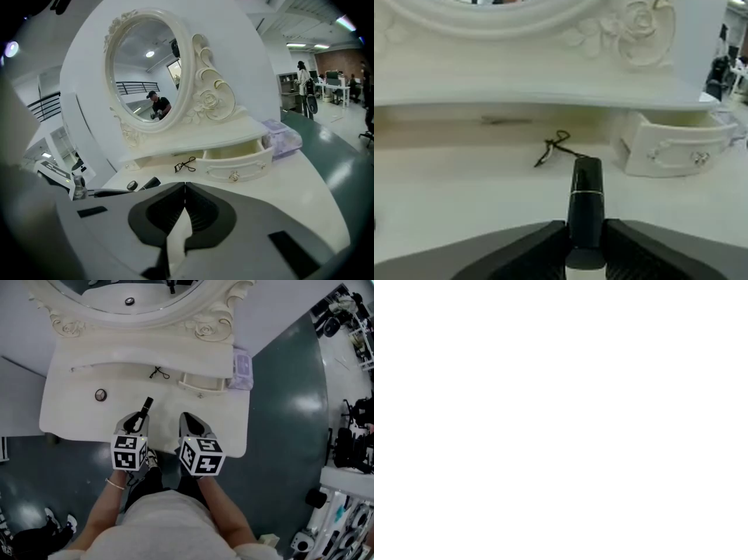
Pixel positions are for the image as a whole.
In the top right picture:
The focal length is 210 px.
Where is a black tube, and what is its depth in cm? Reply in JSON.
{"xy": [585, 205], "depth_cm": 11.3}
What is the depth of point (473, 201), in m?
0.196
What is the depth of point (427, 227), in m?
0.156
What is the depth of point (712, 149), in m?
0.268
